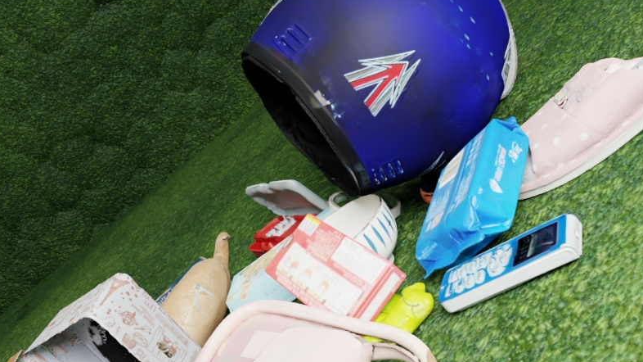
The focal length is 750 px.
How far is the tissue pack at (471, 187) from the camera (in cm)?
68.4
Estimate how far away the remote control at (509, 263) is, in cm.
60.9
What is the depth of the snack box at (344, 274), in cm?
70.4
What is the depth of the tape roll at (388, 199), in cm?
90.1
